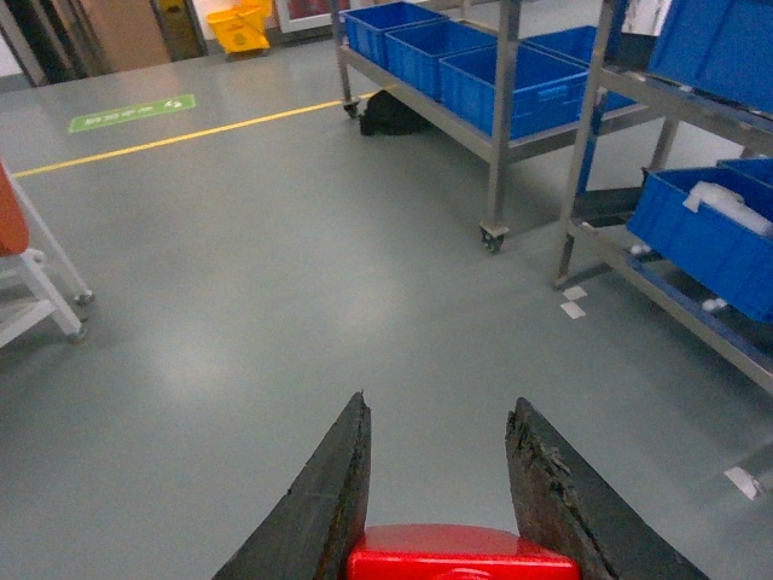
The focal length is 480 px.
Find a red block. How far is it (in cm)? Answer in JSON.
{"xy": [484, 562], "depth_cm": 7.2}
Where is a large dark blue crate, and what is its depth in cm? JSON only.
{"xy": [715, 45], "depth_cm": 91.7}
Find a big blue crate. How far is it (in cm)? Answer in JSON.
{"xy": [454, 36], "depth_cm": 211.7}
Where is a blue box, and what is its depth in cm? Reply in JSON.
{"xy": [548, 91], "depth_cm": 145.2}
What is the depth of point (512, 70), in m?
1.316
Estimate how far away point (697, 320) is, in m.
1.079
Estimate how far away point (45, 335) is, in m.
1.593
